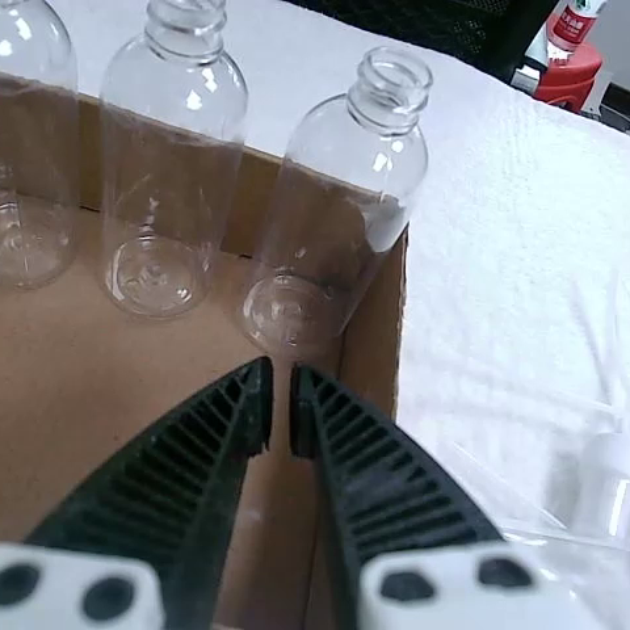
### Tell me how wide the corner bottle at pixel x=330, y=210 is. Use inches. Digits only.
1.7

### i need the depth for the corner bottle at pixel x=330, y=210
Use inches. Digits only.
7.0

